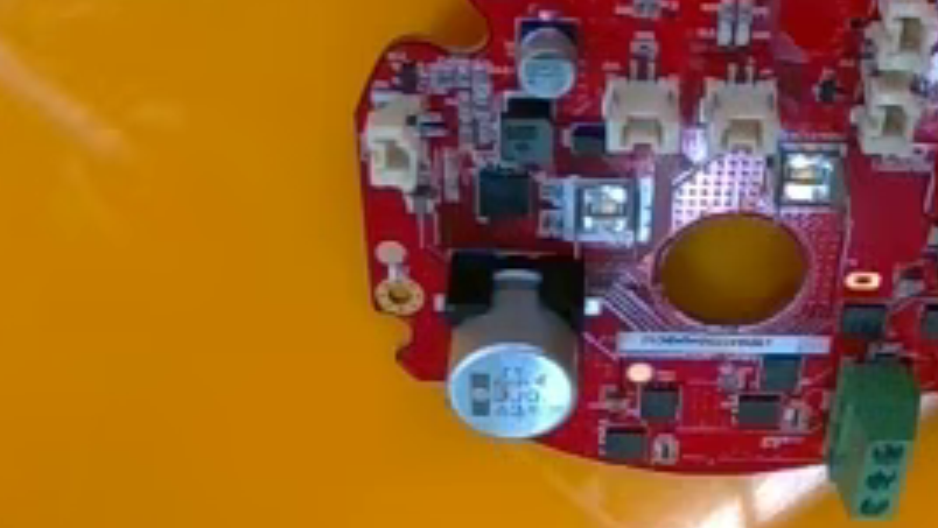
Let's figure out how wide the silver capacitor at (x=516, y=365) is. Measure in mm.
14 mm
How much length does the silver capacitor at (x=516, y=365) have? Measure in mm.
21 mm
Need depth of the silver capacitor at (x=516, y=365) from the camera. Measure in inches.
6.4 in
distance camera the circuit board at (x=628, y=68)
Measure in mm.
155 mm
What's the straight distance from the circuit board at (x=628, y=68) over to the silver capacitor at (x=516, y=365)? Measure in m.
0.037 m
